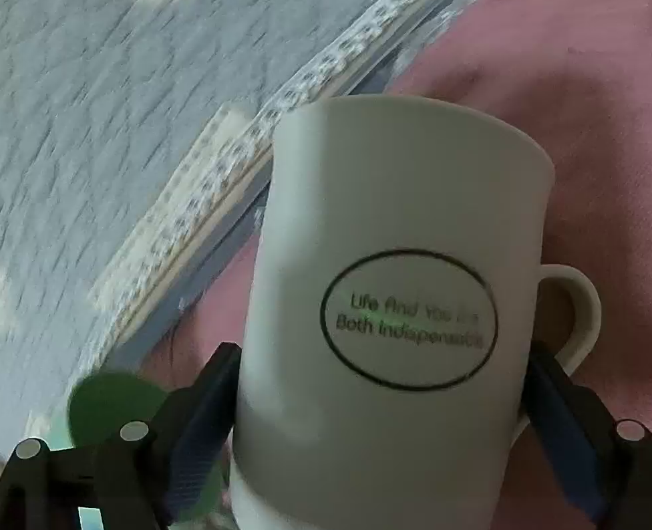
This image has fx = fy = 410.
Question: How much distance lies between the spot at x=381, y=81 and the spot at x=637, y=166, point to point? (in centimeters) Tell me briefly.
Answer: Looks like 13.2cm.

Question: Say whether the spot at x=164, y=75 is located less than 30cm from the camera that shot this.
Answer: Yes.

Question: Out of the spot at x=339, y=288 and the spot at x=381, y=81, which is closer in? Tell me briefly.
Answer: It looks like the spot at x=339, y=288 is nearer.

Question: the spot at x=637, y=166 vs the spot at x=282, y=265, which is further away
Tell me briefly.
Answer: The farther one is the spot at x=637, y=166.

